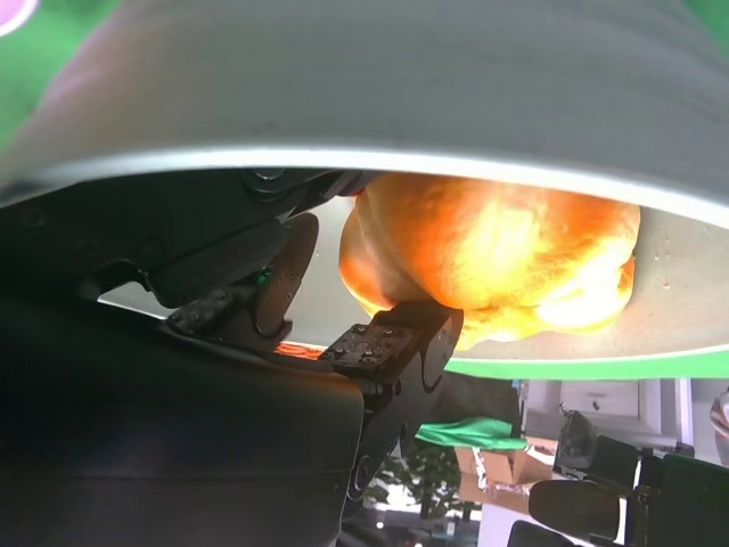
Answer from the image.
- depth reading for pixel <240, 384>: 6.1 centimeters
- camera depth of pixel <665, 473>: 20.5 centimeters
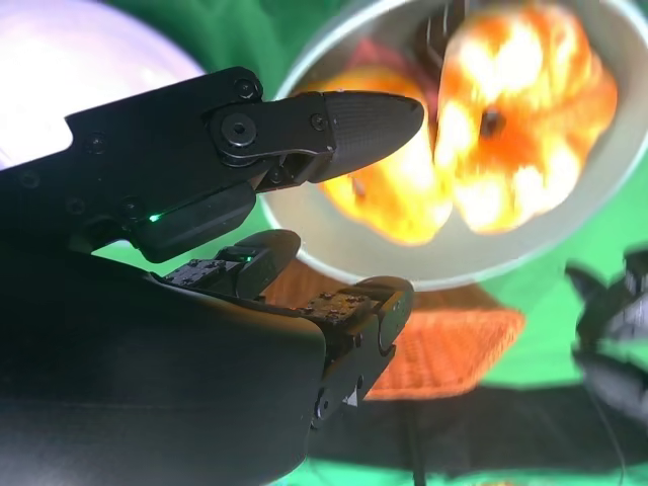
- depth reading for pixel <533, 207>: 19.4 centimeters
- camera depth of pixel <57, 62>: 24.2 centimeters
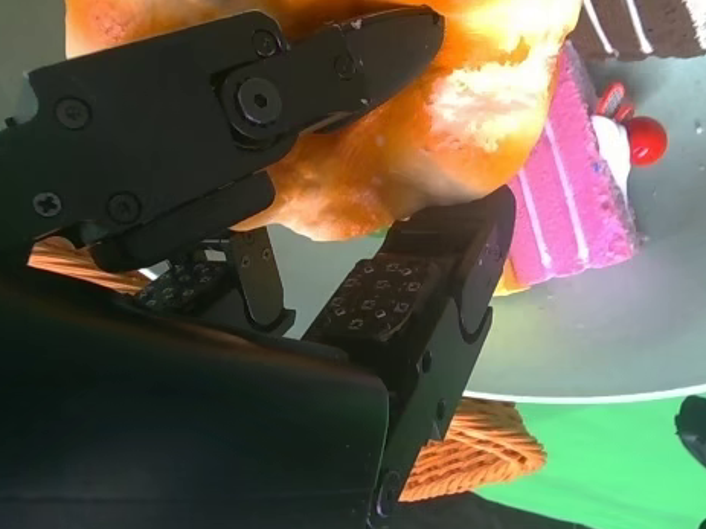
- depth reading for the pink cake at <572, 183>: 16.8 centimeters
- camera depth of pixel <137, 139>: 7.2 centimeters
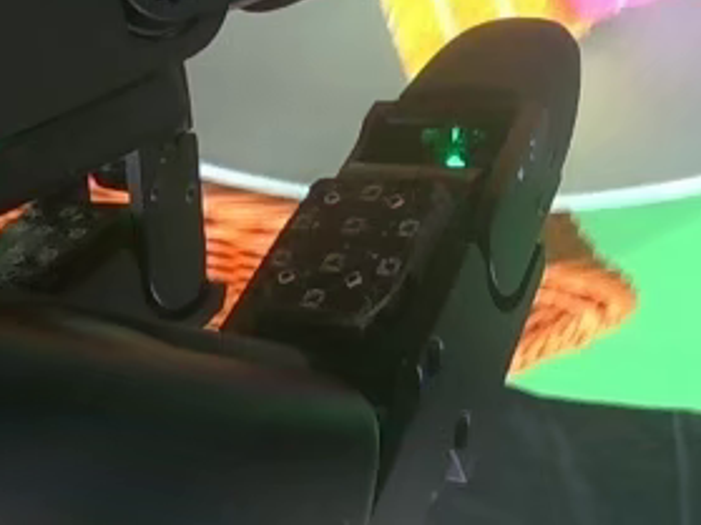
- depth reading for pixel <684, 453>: 98.0 centimeters
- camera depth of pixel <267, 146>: 20.8 centimeters
